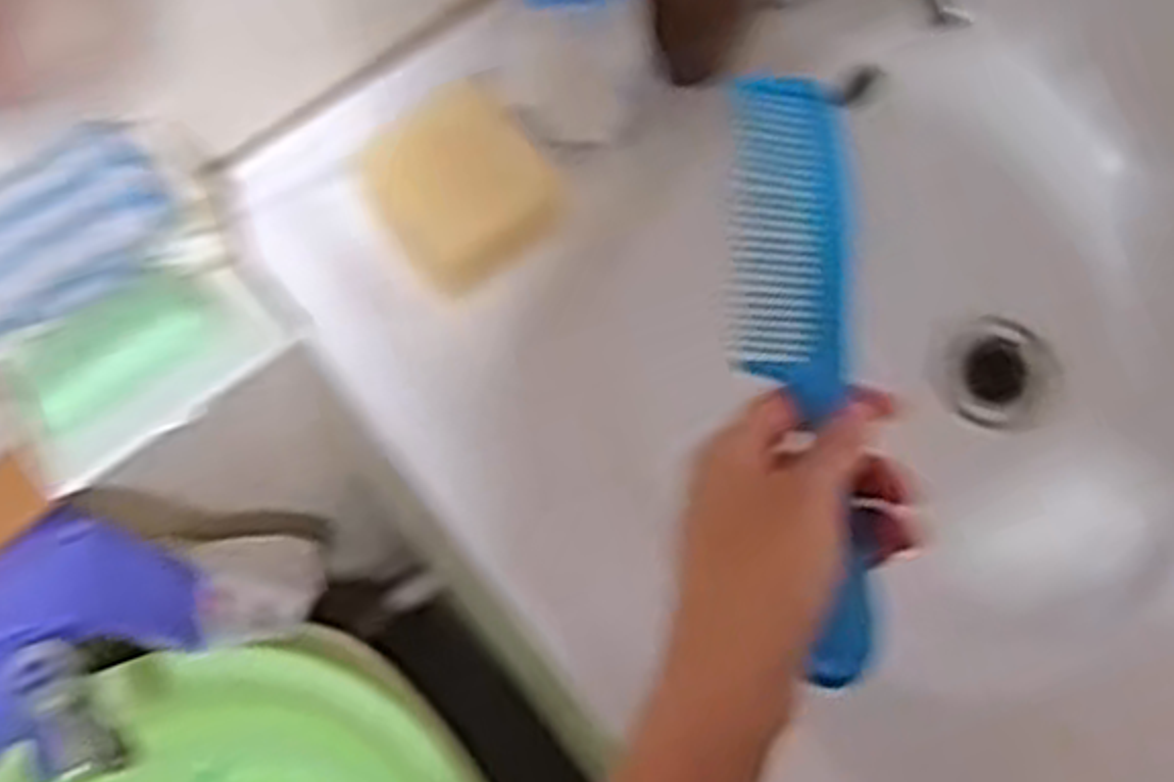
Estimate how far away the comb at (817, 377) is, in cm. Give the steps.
Opposite edges: (782, 77), (817, 688)
Actual span ≈ 21.5 cm
Apparent span = √((817 - 782)² + (688 - 77)²) = 612 px
Focal length ≈ 1520 px
Distance = focal length · actual span / apparent span = 1520 · 21.5 / 612 = 53.4 cm
